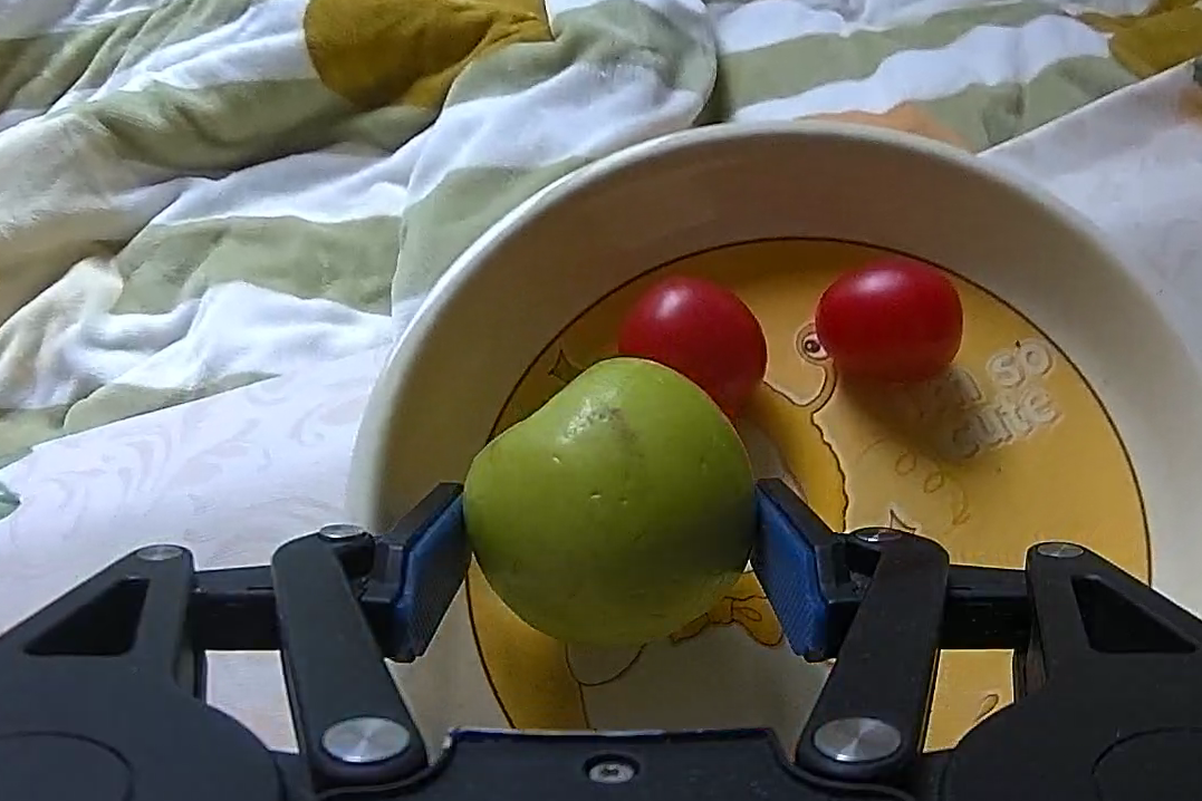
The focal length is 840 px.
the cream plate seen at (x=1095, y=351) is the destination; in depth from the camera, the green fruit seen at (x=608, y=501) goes farther
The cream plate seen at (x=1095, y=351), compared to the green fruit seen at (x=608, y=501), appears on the right side in the image.
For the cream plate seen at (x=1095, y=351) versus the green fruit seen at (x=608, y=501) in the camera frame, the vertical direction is up.
